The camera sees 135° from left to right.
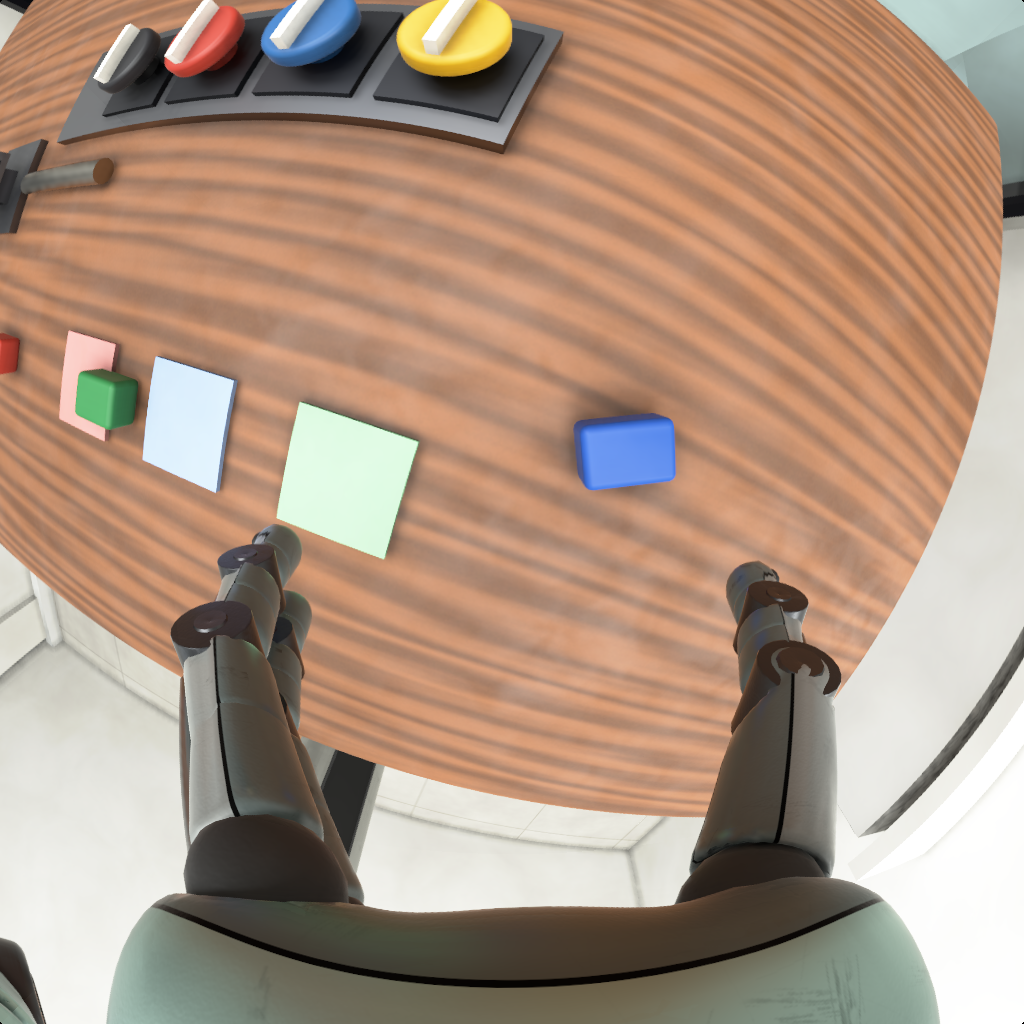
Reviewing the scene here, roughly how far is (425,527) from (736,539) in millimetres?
174

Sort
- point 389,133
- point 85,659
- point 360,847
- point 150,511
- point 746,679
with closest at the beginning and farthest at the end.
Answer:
point 746,679, point 389,133, point 150,511, point 360,847, point 85,659

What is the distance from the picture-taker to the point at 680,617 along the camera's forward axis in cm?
24.2

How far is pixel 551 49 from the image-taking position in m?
0.131

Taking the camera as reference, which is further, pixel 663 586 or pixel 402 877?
pixel 402 877

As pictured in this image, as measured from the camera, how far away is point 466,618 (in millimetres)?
241

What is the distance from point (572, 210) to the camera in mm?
173

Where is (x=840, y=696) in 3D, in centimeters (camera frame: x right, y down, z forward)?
(76.8, 43.1, 75.1)

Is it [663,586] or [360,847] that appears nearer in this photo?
[663,586]

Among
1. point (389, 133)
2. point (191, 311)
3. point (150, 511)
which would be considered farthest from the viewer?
point (150, 511)

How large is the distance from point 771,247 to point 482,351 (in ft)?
0.551

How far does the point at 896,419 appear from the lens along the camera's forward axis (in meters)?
0.202

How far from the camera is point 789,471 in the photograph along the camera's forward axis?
214 millimetres

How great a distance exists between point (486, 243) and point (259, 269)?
0.398 feet

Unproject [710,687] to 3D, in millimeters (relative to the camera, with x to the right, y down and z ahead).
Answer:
(137, 121, 262)

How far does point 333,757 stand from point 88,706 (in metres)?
1.735

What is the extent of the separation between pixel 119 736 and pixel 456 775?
2.024 metres

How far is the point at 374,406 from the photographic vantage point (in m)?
0.204

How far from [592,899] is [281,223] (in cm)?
226.0

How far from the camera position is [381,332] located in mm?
192

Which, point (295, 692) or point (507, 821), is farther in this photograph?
point (507, 821)

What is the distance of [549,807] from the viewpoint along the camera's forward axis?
4.973 ft

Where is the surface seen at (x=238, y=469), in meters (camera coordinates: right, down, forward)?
(-0.155, -0.024, 0.213)
